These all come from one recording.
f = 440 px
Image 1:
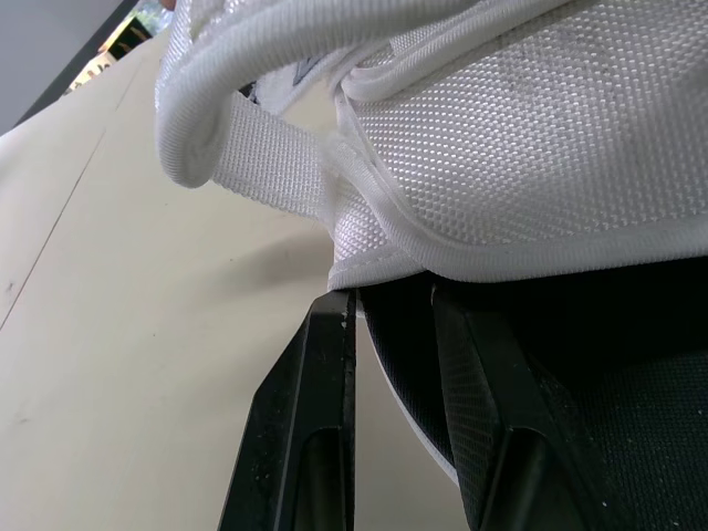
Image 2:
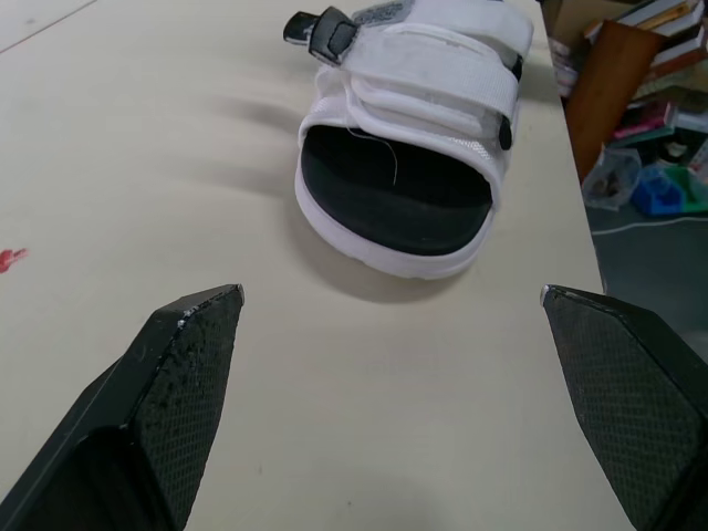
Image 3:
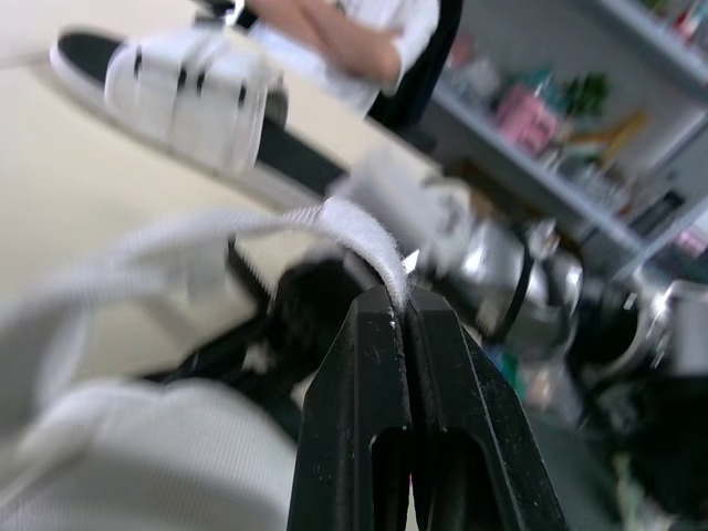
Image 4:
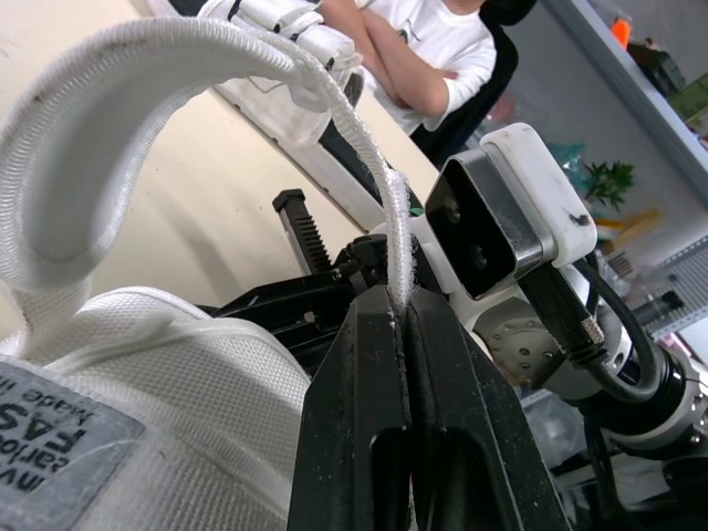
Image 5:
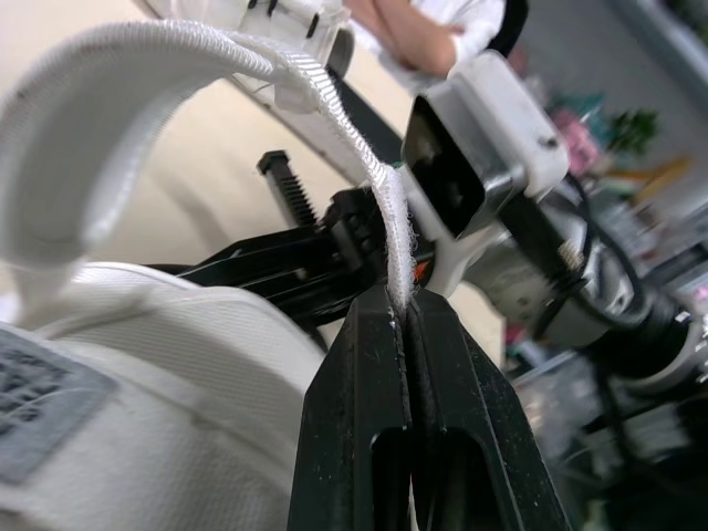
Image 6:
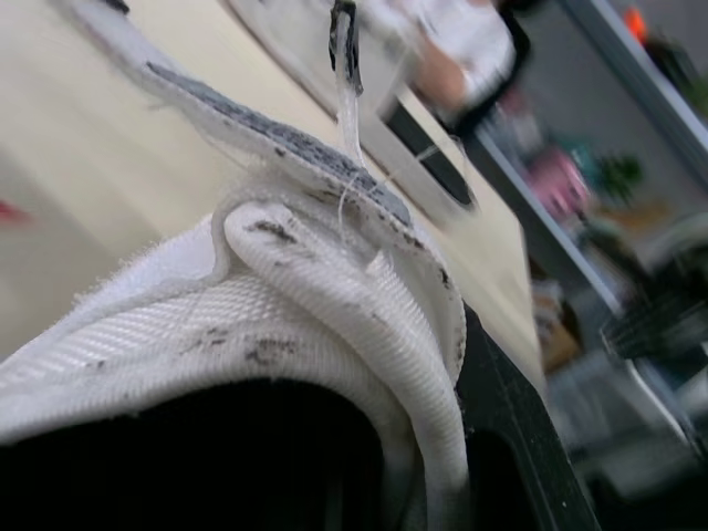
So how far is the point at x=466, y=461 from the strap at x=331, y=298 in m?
0.027
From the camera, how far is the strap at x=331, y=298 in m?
0.052
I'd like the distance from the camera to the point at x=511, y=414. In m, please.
0.061
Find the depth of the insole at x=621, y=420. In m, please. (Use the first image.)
0.088
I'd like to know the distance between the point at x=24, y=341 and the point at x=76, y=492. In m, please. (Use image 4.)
0.056
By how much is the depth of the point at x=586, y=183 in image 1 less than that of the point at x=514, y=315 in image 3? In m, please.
0.162
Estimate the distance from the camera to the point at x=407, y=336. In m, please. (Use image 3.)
0.077
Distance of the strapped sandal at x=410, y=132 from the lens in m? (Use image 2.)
0.162
